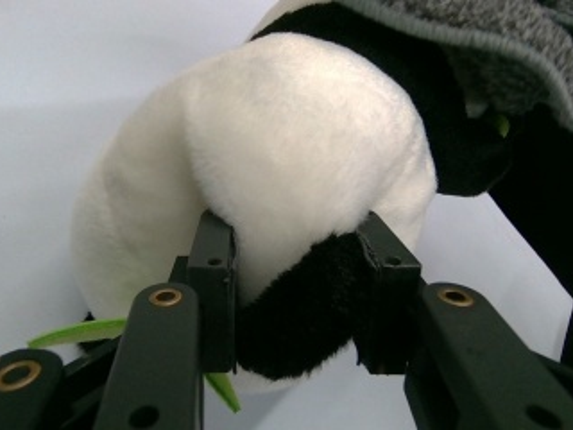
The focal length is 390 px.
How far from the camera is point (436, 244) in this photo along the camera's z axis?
1.212ft

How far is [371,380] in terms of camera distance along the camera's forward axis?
0.236 m

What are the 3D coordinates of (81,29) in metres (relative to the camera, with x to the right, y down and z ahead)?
(-0.128, -0.116, 0.232)

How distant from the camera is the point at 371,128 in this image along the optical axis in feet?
0.349

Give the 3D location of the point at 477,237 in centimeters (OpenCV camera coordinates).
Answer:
(20.3, 2.4, 43.4)

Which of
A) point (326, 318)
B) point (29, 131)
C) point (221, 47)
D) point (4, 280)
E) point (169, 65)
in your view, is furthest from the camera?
point (221, 47)

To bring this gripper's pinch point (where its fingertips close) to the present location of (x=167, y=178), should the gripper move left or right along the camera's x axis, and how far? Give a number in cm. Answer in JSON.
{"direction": "left", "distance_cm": 3.0}

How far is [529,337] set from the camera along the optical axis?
15.31 inches

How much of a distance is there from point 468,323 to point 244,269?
1.89 inches

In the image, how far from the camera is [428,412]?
67mm

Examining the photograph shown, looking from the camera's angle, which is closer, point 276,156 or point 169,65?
point 276,156

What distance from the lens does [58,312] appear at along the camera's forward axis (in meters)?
0.149

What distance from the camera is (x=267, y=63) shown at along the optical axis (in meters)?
0.112

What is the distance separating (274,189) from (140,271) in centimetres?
5.4

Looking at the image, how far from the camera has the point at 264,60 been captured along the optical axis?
113 millimetres

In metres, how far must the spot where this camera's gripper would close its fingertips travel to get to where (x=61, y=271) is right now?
0.106

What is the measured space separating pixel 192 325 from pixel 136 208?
0.176 feet

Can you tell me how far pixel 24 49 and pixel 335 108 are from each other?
0.621ft

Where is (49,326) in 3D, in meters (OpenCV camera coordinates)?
(-0.093, 0.044, 0.144)

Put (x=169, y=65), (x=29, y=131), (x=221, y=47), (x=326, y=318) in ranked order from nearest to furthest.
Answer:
(x=326, y=318) < (x=29, y=131) < (x=169, y=65) < (x=221, y=47)

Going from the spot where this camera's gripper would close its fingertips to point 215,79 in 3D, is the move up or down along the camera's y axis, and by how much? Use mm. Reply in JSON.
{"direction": "up", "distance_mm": 41}

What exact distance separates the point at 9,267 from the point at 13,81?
10.2cm

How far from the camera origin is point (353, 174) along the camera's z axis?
3.59 inches

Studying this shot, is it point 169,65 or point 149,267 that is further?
point 169,65

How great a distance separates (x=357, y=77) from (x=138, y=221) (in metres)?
0.075

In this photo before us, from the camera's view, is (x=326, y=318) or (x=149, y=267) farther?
(x=149, y=267)

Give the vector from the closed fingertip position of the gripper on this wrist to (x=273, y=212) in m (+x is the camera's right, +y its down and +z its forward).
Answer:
(-0.003, -0.008, -0.026)
